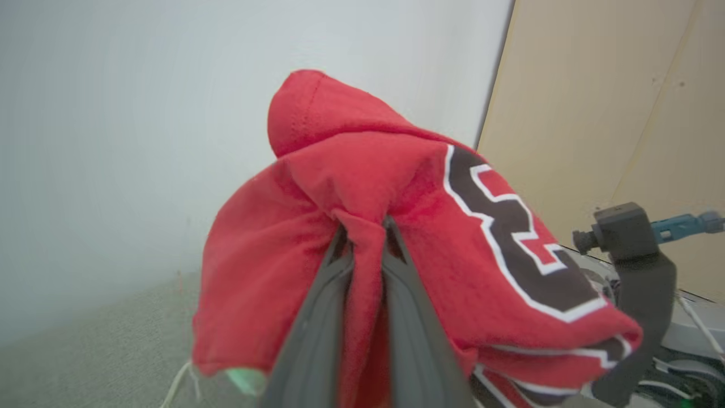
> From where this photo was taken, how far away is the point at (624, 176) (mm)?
620 millimetres
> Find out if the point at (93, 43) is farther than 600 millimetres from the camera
no
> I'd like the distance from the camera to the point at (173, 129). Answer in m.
0.371 metres
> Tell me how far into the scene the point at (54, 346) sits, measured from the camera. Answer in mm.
226 millimetres
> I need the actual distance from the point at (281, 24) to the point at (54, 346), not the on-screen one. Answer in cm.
47.0 centimetres
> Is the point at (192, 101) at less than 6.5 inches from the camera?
no
